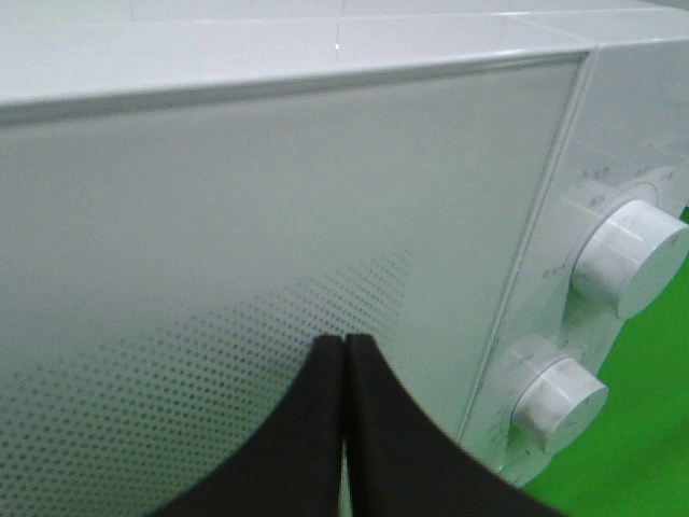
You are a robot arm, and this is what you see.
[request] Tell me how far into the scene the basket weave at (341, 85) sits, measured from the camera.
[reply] not in this picture
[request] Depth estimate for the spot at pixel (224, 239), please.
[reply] around 9.6 cm
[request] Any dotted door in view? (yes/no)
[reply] yes
